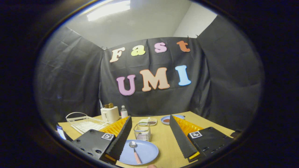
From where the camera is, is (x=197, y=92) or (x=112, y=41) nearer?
(x=197, y=92)

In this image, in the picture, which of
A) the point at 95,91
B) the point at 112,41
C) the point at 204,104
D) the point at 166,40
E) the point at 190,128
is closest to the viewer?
the point at 190,128

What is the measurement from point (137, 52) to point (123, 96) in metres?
0.80

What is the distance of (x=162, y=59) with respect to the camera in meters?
1.01

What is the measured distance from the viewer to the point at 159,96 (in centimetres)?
94.4

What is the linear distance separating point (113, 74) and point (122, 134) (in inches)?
45.73

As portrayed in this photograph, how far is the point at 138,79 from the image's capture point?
1015mm

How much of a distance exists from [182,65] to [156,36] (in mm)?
1411

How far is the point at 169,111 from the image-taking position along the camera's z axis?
884 millimetres

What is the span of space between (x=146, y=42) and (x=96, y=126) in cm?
145.1

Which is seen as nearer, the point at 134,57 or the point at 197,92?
the point at 197,92

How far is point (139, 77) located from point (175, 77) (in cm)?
48.4

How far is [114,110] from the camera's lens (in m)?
0.65

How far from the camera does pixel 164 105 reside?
0.92 m

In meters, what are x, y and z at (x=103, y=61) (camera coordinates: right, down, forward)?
(-0.852, -0.507, 1.085)

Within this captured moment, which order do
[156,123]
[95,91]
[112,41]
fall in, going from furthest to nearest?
1. [112,41]
2. [95,91]
3. [156,123]

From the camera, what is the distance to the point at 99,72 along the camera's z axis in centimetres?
104.9

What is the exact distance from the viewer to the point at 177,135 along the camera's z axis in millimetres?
91

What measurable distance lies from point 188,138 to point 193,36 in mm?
1746

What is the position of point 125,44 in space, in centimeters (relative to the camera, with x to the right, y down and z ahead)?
(-48.8, -89.8, 114.8)

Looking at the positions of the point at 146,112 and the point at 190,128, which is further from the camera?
the point at 146,112

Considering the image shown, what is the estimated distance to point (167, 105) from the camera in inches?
35.74

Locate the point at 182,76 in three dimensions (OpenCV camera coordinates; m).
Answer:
(0.394, -0.154, 0.907)
